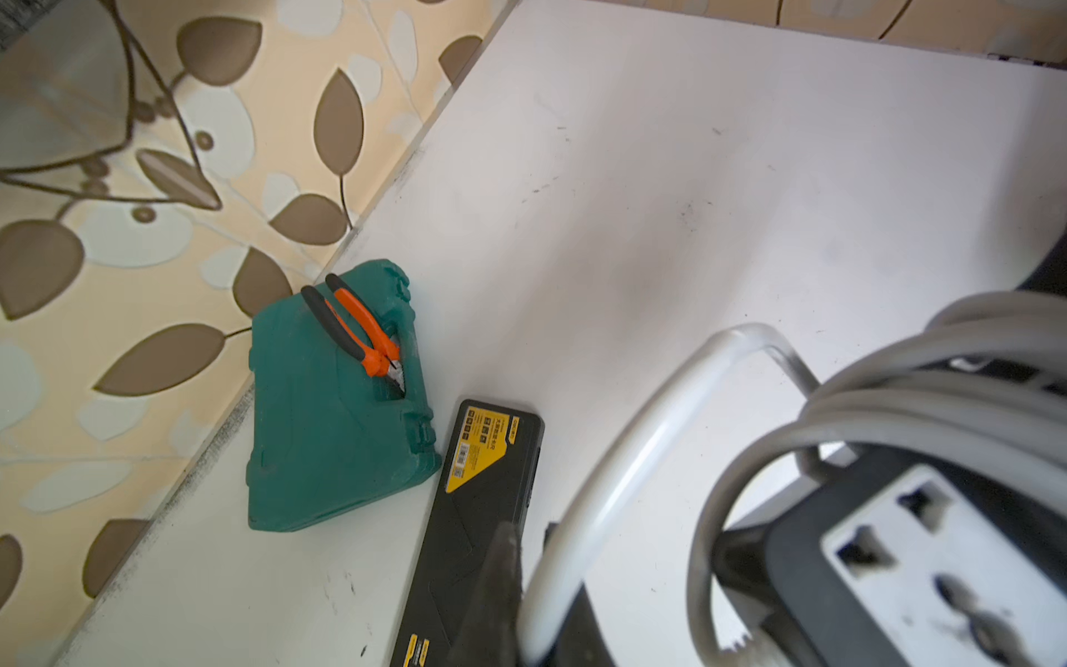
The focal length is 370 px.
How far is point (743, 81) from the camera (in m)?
0.463
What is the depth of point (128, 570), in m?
0.437
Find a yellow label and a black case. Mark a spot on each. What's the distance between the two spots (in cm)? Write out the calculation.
Yellow label: pixel (483, 446), depth ≈ 36.3 cm
Black case: pixel (490, 501), depth ≈ 34.4 cm
Offset across the image ≈ 4.4 cm
Depth offset = 36.3 - 34.4 = 1.9 cm
Distance = sqrt(offset across the image^2 + depth offset^2) = sqrt(4.4^2 + 1.9^2) = 4.8 cm
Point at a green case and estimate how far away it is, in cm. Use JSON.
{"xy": [342, 448], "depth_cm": 36.4}
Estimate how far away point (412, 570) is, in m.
0.366
